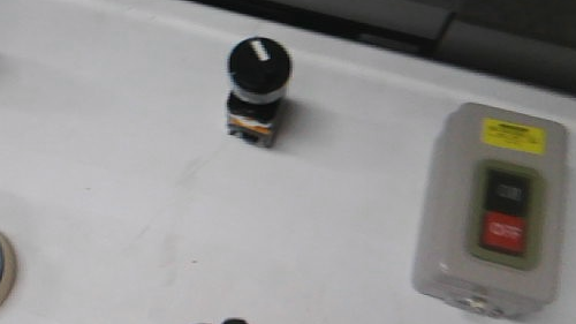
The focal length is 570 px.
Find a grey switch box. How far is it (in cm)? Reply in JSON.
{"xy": [489, 250], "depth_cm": 28.0}
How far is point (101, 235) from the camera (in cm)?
33.8
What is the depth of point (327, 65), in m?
0.373
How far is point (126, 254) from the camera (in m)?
0.334
